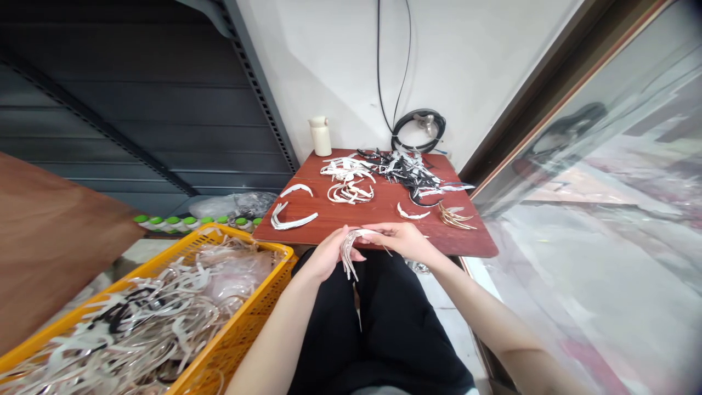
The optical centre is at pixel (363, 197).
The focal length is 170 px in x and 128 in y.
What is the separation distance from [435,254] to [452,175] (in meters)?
0.48

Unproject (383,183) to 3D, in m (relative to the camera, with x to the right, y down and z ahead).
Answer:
(0.067, -0.064, 0.580)

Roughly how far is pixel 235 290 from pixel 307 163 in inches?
24.89

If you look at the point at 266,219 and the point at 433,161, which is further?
the point at 433,161

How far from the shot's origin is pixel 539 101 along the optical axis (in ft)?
1.58

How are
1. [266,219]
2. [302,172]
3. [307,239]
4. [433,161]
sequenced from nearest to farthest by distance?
[307,239]
[266,219]
[302,172]
[433,161]

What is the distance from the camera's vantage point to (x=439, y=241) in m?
0.40

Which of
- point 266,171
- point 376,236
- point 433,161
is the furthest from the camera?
point 266,171

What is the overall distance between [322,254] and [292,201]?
29.2 cm

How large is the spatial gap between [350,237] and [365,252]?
0.423ft

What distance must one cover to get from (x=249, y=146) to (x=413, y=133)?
2.280ft

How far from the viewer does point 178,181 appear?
991 mm

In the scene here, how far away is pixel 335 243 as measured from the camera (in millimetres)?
293

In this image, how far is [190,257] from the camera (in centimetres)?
70.5

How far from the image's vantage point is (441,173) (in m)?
0.64

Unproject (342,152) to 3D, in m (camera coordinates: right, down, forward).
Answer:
(-0.091, -0.266, 0.757)

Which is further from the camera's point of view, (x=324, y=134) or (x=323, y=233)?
(x=324, y=134)

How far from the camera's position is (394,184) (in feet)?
1.90

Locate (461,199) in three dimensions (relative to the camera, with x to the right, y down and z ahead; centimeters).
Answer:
(30.7, 0.5, 53.8)

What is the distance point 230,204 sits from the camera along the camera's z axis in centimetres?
94.8

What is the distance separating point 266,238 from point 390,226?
11.65 inches

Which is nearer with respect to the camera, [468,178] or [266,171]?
[468,178]

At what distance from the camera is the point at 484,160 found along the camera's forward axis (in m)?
0.66
